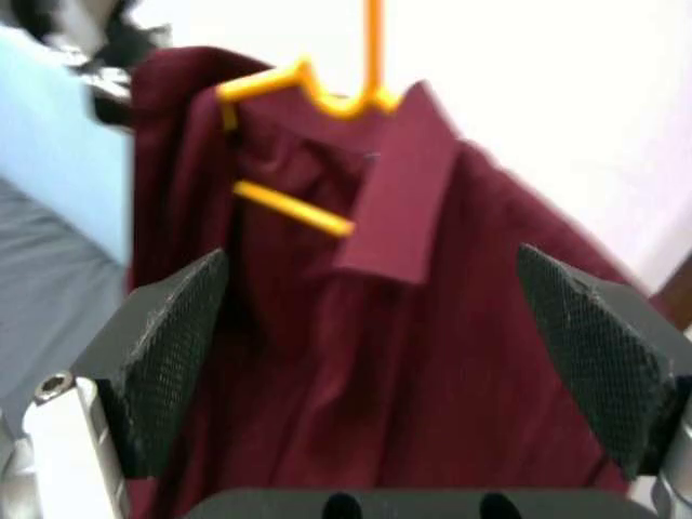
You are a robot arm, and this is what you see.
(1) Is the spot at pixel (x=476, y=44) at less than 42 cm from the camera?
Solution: no
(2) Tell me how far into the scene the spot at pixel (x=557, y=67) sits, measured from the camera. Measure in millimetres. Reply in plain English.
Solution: Seen from the camera, the spot at pixel (x=557, y=67) lies at a depth of 544 mm.
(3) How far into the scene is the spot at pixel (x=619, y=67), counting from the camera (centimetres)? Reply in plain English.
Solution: The range from the camera to the spot at pixel (x=619, y=67) is 51.4 cm.
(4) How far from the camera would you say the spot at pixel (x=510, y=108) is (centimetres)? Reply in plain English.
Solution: The estimated depth of the spot at pixel (x=510, y=108) from the camera is 58.7 cm.
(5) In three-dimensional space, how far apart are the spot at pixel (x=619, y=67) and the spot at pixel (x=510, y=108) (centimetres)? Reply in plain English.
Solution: The segment joining the spot at pixel (x=619, y=67) and the spot at pixel (x=510, y=108) has a length of 14.8 cm.
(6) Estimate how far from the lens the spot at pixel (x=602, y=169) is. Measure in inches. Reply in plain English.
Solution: The depth of the spot at pixel (x=602, y=169) is 22.1 in.
